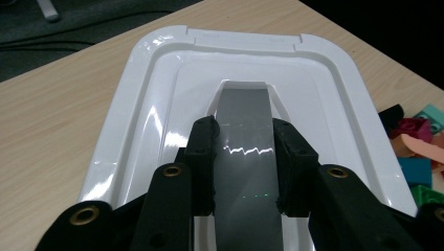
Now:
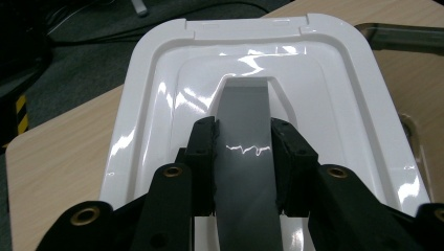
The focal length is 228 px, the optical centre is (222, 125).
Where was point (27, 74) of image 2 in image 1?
out of view
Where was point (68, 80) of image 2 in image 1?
out of view
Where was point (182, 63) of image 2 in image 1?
moved
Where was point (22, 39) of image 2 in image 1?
out of view
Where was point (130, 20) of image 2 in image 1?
[36, 25]
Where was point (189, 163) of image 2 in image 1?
on the gripper
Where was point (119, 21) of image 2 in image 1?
[22, 26]
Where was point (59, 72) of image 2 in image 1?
out of view
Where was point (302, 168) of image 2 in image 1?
on the gripper
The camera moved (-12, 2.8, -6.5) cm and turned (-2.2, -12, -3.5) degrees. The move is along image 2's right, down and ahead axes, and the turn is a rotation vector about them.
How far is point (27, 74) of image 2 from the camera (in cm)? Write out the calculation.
Match in image 1: out of view, so can't triangulate
Depth ≈ 139.4 cm
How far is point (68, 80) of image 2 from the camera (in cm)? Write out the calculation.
Match in image 1: out of view, so can't triangulate
Depth ≈ 132.6 cm
